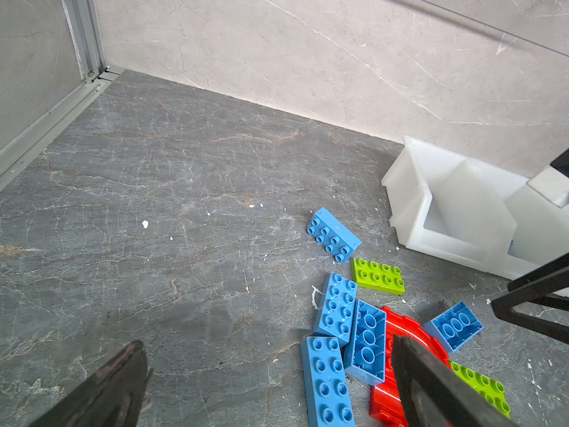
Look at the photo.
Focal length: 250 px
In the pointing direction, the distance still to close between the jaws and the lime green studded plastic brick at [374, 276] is 0.181 m.
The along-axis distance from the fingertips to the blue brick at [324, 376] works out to 0.073 m.
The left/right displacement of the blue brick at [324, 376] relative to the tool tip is 0.046 m right.
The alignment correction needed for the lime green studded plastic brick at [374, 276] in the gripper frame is 0.128 m right and 0.112 m down.
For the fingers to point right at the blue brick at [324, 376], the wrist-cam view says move down.
